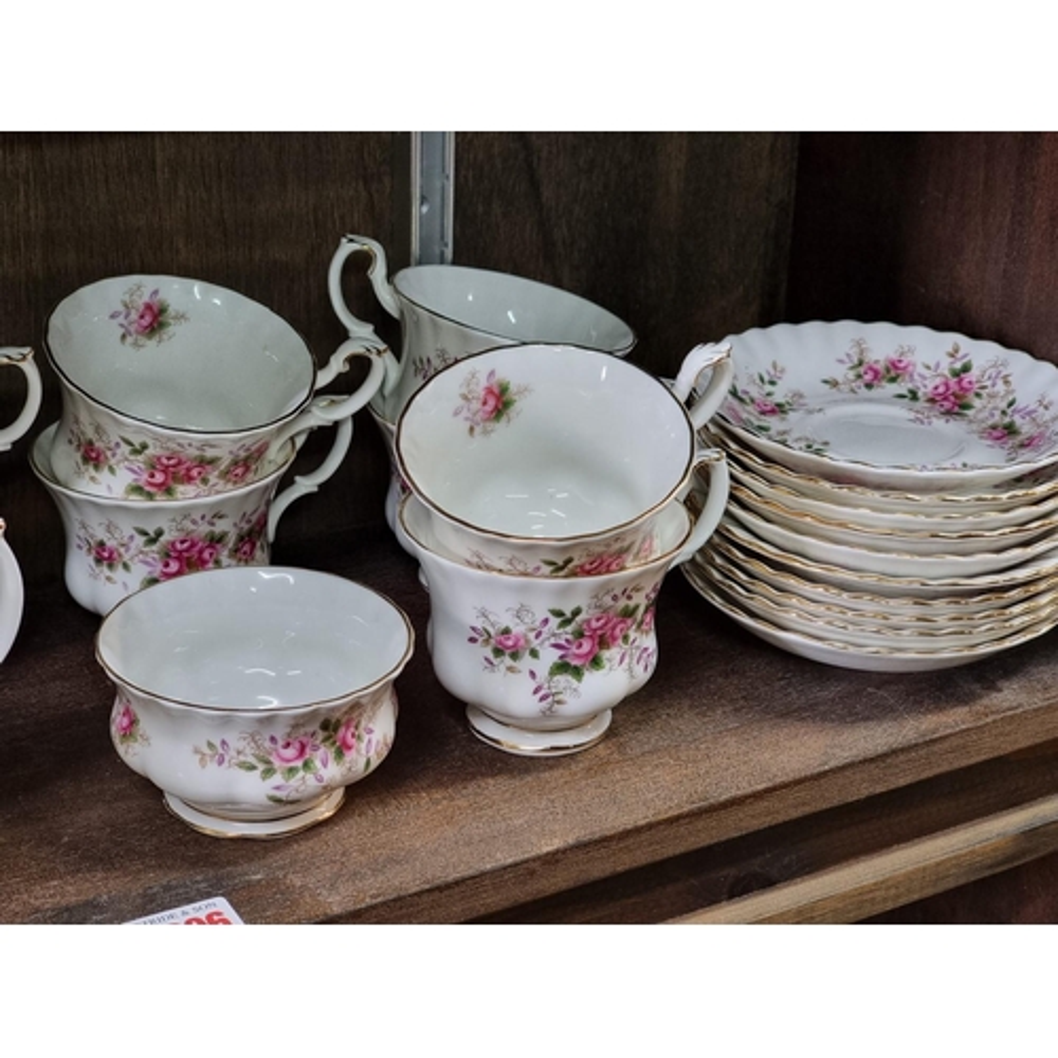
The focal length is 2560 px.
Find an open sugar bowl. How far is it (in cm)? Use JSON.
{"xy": [252, 695], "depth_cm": 78.2}
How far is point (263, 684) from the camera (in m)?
0.785
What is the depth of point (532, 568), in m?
0.751
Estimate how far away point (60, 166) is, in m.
0.812
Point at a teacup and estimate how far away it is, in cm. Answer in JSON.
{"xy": [183, 386], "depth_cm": 85.1}
